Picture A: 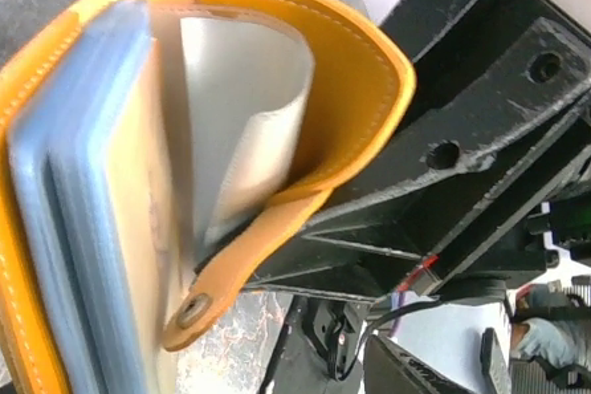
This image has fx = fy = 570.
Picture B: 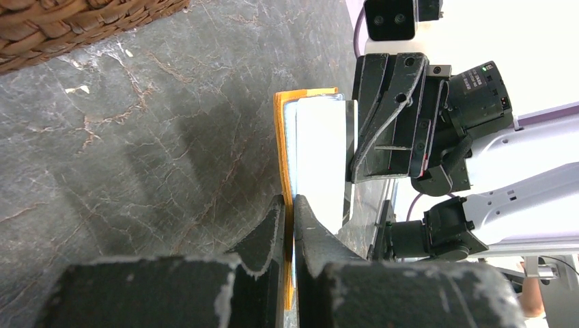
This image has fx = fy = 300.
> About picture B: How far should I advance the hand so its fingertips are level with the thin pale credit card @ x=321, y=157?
23mm
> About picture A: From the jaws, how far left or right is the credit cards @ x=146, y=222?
12mm left
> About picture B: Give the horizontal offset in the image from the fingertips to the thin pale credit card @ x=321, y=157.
17mm right
